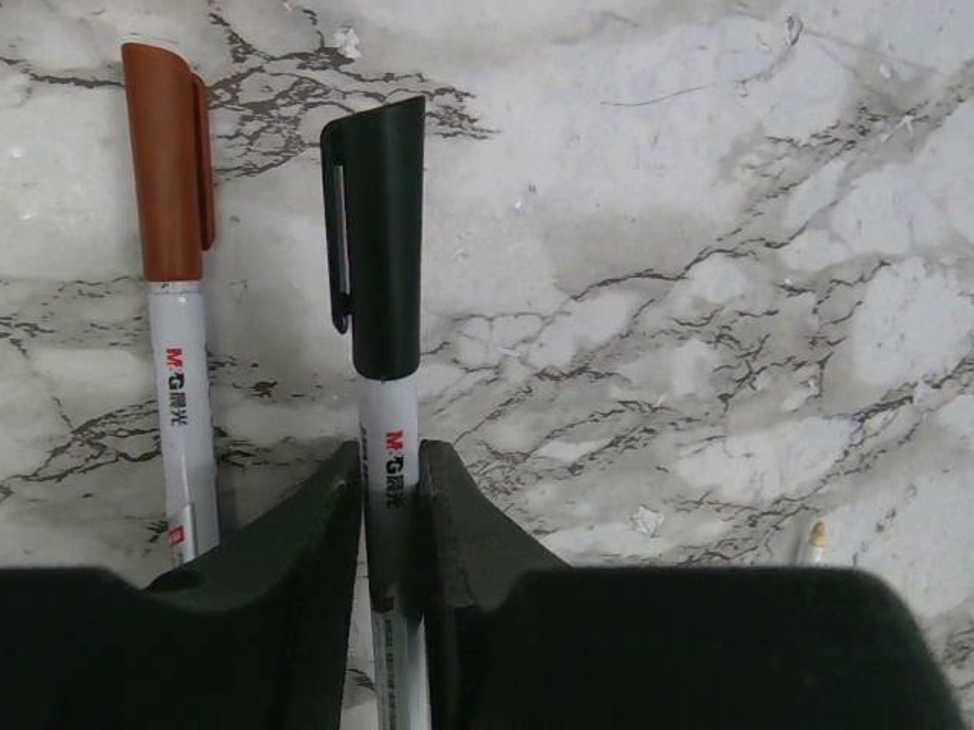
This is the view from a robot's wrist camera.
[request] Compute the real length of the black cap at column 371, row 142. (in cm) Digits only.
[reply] 4
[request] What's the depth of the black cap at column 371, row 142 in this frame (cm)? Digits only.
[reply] 10
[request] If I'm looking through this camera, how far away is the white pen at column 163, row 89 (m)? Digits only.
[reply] 0.12
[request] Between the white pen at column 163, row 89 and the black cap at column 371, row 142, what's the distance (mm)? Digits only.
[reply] 48
